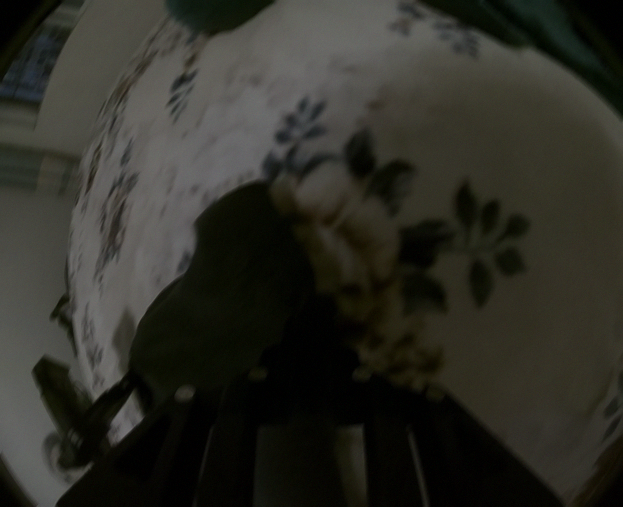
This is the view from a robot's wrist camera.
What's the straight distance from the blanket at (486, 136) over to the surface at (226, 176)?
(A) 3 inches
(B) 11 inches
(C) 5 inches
C
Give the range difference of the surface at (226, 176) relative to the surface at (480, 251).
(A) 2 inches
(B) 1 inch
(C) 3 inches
A
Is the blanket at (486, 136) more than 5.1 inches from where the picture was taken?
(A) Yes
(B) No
B
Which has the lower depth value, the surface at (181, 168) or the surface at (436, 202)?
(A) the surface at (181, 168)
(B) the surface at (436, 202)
B
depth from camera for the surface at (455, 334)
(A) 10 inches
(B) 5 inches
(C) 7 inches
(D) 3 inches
D
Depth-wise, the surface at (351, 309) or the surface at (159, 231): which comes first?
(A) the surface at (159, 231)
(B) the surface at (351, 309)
B
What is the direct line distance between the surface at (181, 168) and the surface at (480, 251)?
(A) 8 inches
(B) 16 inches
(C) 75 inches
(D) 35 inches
A
